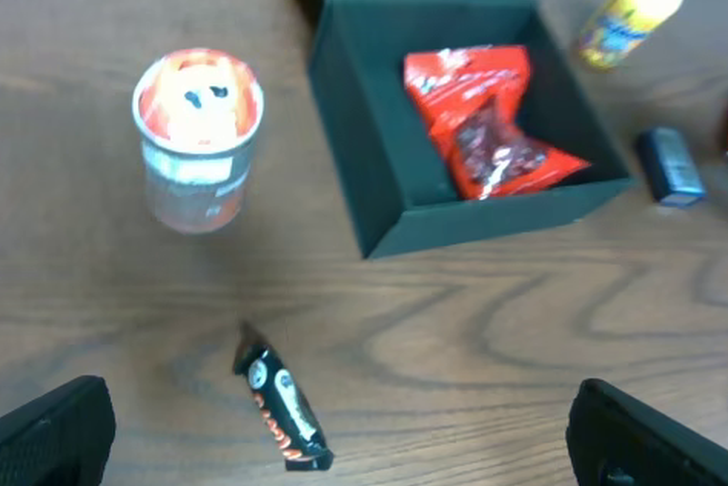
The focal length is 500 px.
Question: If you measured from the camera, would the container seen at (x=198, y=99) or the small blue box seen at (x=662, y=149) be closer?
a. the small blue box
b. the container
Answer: b

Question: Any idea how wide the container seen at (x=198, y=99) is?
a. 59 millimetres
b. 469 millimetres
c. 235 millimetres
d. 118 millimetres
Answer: a

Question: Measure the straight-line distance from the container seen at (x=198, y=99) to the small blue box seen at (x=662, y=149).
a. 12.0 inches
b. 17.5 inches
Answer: b

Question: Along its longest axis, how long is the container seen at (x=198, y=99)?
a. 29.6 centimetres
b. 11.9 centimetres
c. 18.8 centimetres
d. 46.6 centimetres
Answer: b

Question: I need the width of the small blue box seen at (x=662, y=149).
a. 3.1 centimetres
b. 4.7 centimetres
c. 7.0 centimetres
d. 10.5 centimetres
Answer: b

